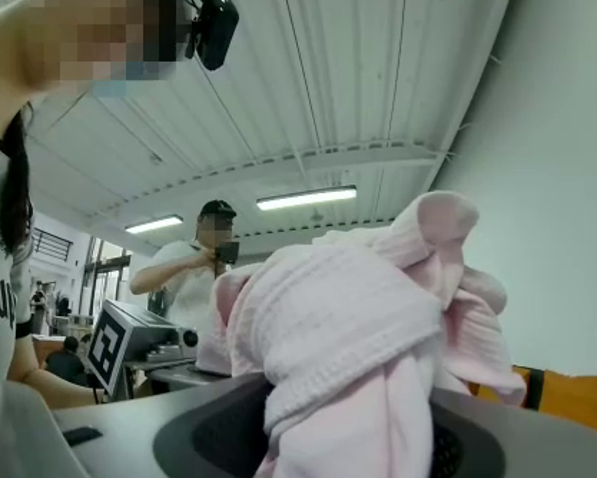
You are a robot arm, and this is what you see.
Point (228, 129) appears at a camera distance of 84.8 inches.
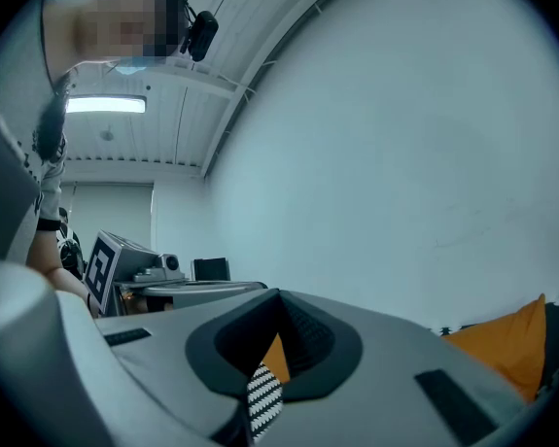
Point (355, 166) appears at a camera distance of 22.2 inches.
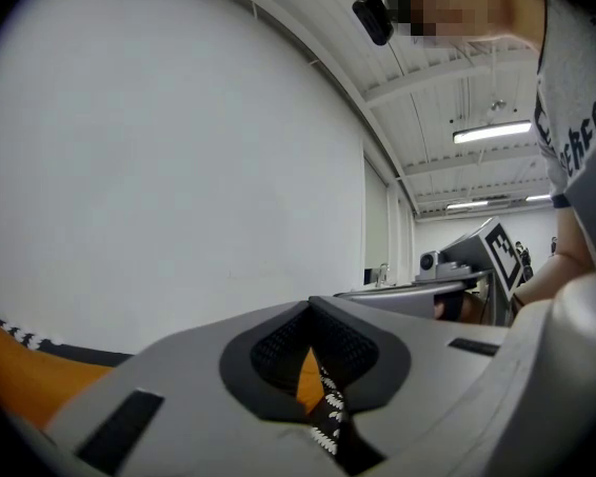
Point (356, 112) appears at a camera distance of 62.6 inches.
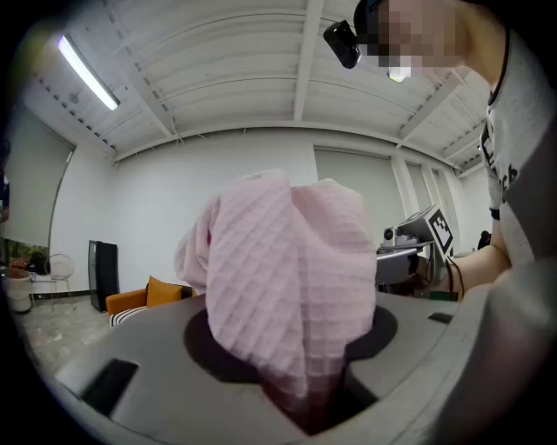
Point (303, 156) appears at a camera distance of 64.6 inches.
